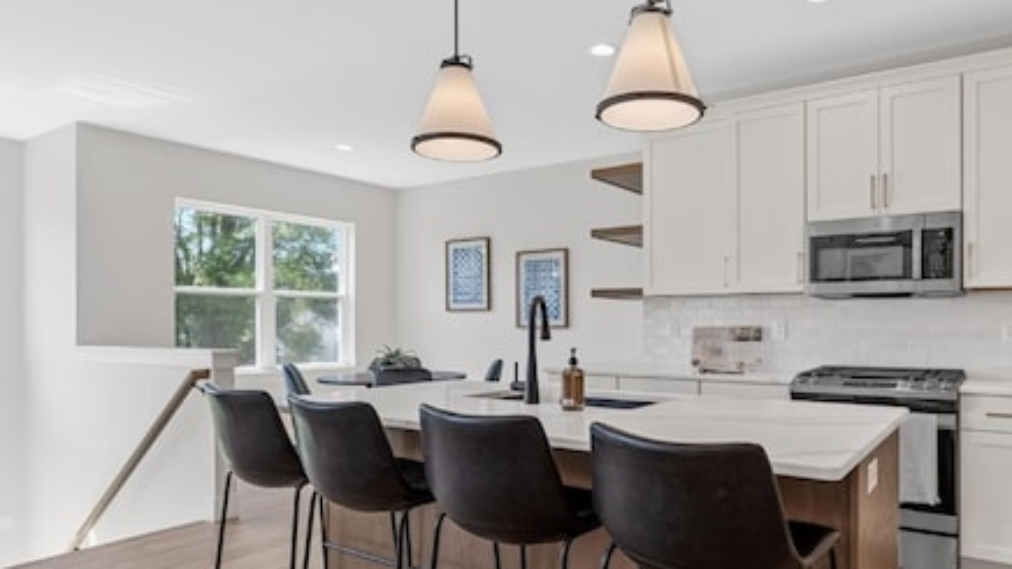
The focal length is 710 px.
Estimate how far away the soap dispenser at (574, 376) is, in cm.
237.1
